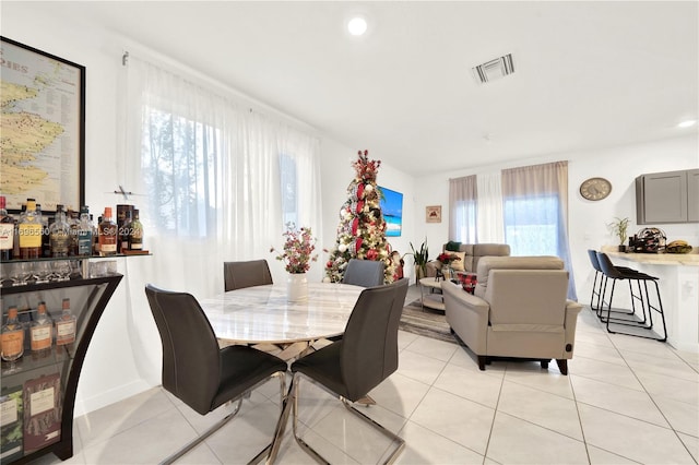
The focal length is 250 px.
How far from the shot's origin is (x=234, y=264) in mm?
2250

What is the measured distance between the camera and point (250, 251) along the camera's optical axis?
2637 millimetres

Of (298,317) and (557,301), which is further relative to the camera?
(557,301)

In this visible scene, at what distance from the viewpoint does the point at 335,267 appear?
11.2ft

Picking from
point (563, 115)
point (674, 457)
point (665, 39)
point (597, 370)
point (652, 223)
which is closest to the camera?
point (674, 457)

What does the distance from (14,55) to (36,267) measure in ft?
4.17

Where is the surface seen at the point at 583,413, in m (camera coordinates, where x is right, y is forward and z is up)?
(1.54, 1.67, -1.19)

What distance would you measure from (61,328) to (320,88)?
2567 millimetres

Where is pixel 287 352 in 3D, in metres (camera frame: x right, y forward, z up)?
(-0.64, 2.63, -1.24)

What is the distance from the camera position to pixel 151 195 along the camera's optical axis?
1972mm

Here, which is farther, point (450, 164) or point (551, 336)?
point (450, 164)

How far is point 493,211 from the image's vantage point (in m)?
5.18

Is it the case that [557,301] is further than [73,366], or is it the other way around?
[557,301]

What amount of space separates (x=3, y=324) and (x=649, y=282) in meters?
5.99

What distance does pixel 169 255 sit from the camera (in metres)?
2.05

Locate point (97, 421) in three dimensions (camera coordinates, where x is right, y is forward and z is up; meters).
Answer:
(-1.60, 1.61, -1.21)

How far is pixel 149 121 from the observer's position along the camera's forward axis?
1.99m

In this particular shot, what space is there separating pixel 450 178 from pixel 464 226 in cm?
115

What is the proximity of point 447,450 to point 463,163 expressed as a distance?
489 cm

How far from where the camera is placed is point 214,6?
1.58 m

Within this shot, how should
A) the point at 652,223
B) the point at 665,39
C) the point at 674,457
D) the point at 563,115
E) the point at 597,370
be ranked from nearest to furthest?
the point at 674,457 < the point at 665,39 < the point at 597,370 < the point at 563,115 < the point at 652,223

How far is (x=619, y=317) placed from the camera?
143 inches

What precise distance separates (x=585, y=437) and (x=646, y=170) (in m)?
4.68
